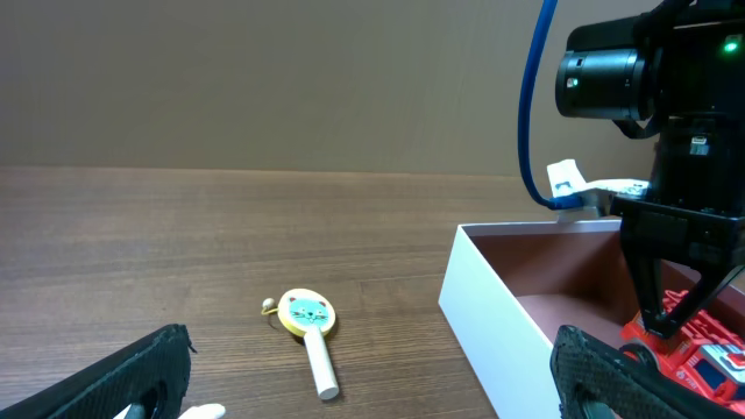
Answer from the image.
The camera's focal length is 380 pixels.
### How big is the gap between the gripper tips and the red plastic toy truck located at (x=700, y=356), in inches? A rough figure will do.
11 in

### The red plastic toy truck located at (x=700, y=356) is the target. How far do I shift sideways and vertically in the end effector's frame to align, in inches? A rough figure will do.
right: 9 in / down: 5 in

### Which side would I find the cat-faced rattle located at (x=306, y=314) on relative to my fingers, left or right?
left

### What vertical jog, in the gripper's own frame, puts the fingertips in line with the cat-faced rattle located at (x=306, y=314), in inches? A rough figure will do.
down: 6 in

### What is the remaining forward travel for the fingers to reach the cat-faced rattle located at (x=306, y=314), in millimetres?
171 mm

